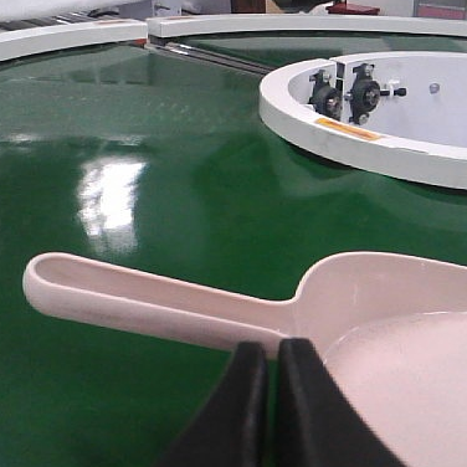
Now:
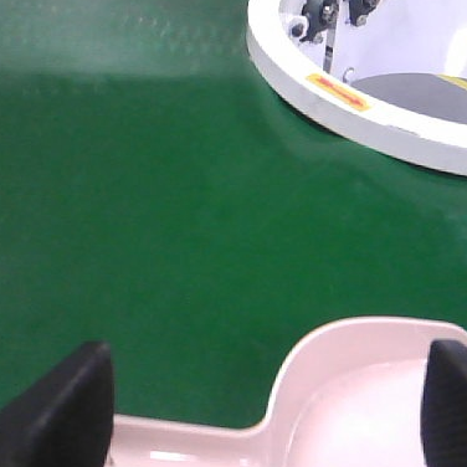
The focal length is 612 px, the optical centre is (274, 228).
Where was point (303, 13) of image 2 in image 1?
[310, 103]
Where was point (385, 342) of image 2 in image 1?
[414, 285]
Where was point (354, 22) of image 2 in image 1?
[357, 121]
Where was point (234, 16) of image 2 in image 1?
[246, 103]
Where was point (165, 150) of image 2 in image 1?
[185, 179]
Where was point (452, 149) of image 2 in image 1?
[461, 164]
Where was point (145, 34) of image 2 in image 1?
[166, 112]
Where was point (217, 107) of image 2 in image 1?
[234, 153]
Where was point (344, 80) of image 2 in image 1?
hidden
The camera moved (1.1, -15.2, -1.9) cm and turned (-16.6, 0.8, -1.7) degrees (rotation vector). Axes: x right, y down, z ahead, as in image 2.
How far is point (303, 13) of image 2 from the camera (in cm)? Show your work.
In image 1: (310, 103)
Lens distortion: small
Without the rotation = (310, 103) rotated by (16.6, -0.8, 1.7) degrees = (312, -98)
Disparity in y = -98 − 13 = -111 px
Pixels from centre = -98 − 228 = -326 px
Depth = (focal length × move down − pixels from centre × move ahead) ÷ disparity = (612 × (-15.2) − (-326) × (-1.9)) ÷ (-111) = (-9302.4 − 619.4) ÷ (-111) = -9921.8 ÷ (-111) = 89.4 cm
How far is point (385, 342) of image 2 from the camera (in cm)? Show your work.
In image 1: (414, 285)
Lens distortion: small
Without the rotation = (414, 285) rotated by (16.6, -0.8, 1.7) degrees = (408, 110)
Disparity in y = 110 − 342 = -232 px
Pixels from centre = 110 − 228 = -118 px
Depth = (focal length × move down − pixels from centre × move ahead) ÷ disparity = (612 × (-15.2) − (-118) × (-1.9)) ÷ (-232) = (-9302.4 − 224.2) ÷ (-232) = -9526.6 ÷ (-232) = 41.1 cm
